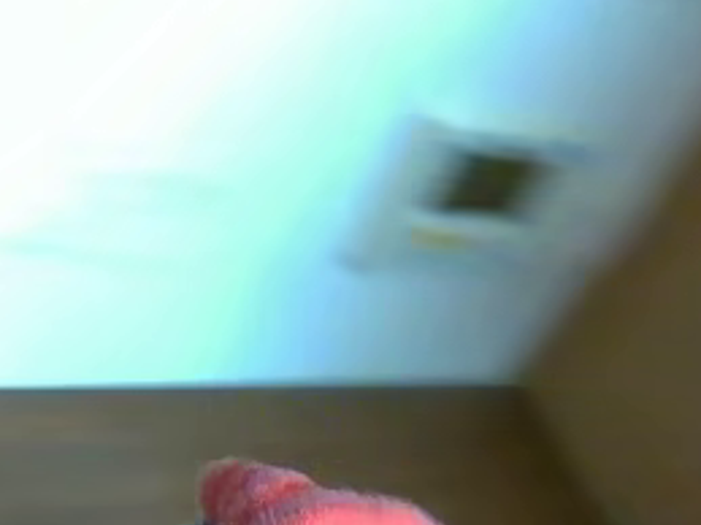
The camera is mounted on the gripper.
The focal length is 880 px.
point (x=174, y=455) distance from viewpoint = 60 cm
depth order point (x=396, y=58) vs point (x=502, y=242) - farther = Point (x=502, y=242)
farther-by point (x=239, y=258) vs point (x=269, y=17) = 12 cm
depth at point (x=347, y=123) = 52 cm
